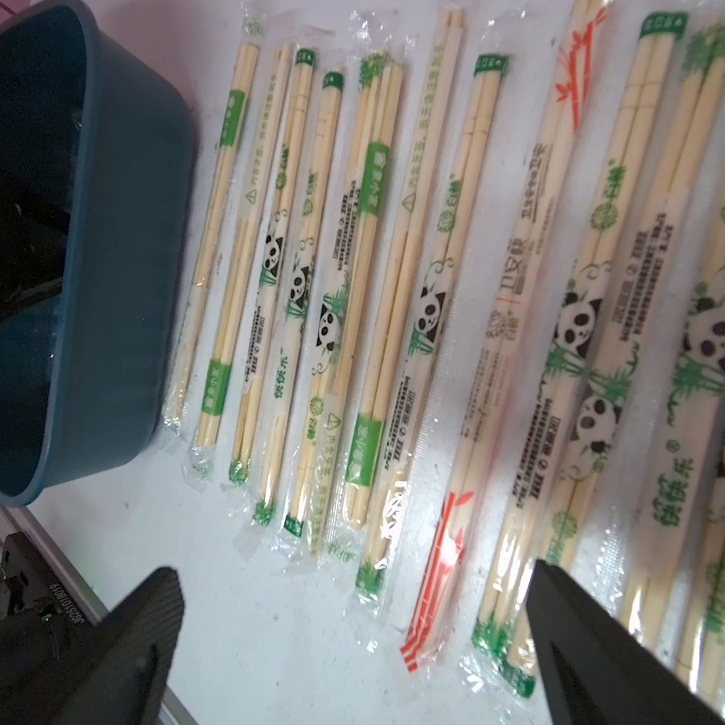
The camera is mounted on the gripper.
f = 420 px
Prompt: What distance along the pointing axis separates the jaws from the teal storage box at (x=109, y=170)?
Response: 6.2 inches

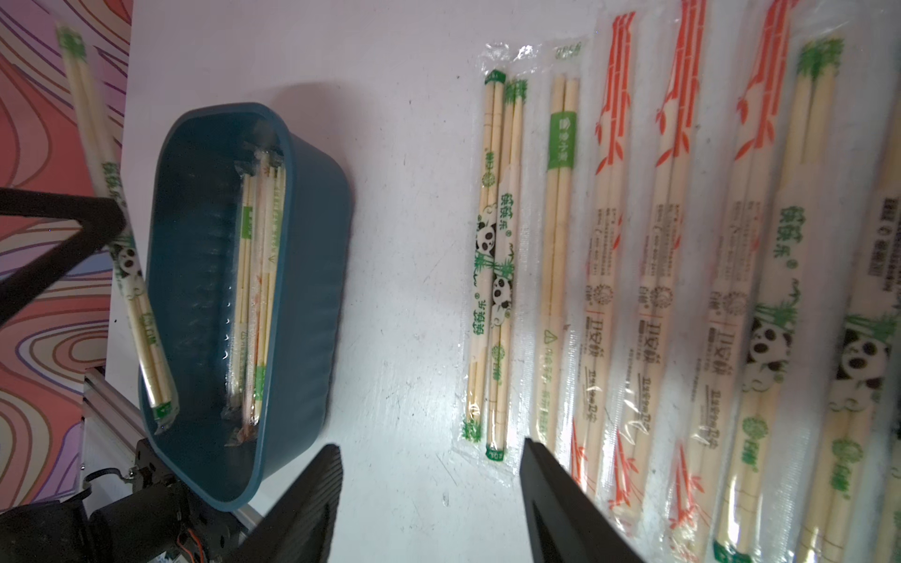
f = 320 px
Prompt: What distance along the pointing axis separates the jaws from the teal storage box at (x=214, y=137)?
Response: 7.8 inches

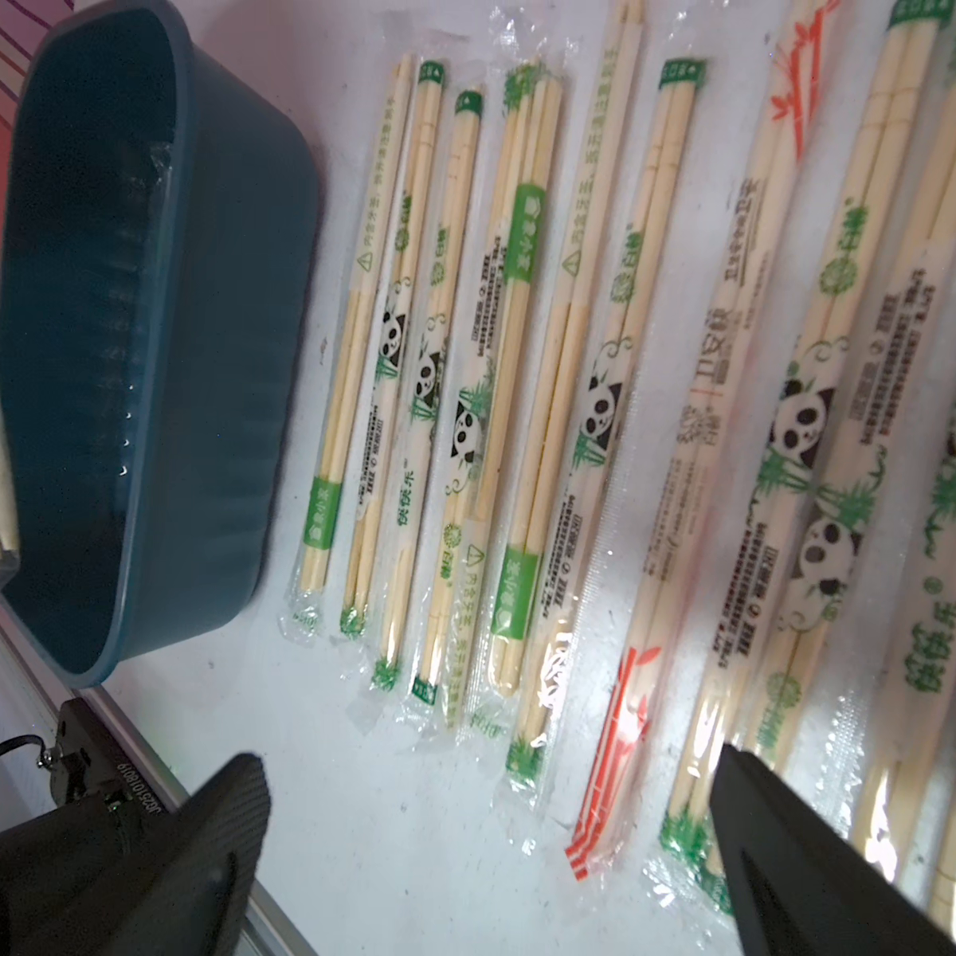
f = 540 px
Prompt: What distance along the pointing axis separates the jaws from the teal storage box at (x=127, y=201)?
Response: 10.7 inches

